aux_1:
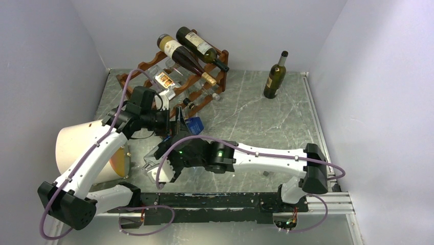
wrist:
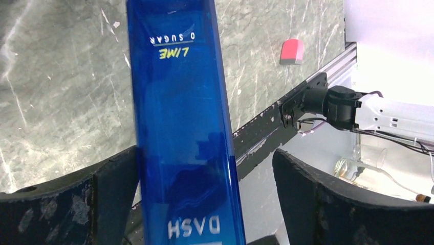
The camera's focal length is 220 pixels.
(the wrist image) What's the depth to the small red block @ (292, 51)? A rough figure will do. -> 464 millimetres
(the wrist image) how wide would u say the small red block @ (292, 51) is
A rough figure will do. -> 46 millimetres
